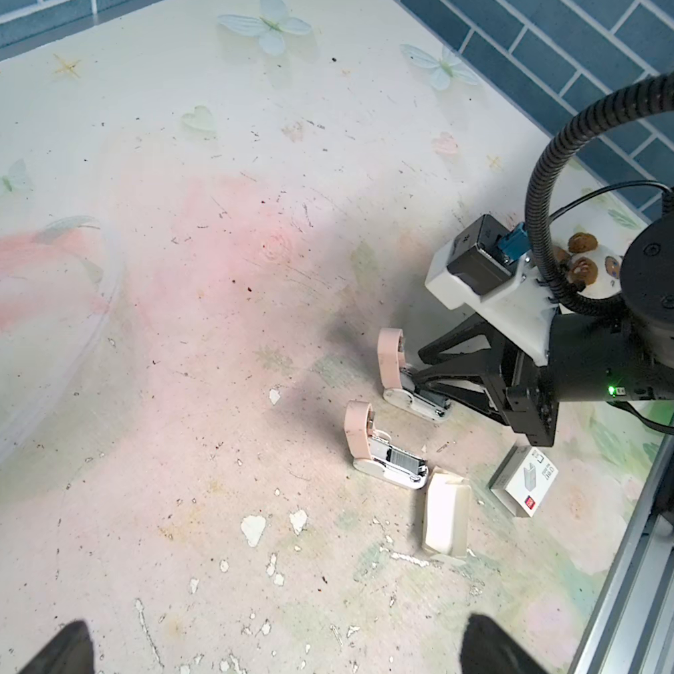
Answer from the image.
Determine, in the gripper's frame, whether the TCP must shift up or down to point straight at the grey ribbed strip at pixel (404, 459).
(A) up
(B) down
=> (B)
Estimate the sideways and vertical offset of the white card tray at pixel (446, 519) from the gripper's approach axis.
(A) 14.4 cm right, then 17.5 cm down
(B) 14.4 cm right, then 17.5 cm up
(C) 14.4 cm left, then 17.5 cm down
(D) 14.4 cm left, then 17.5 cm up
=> (A)
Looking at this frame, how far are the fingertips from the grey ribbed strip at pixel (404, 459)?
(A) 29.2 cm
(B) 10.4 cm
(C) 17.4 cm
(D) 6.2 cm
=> (A)
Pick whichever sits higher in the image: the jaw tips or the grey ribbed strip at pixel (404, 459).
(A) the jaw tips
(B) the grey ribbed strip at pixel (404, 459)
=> (B)
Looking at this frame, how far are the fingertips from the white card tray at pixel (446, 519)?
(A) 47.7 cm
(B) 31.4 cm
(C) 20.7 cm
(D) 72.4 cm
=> (B)
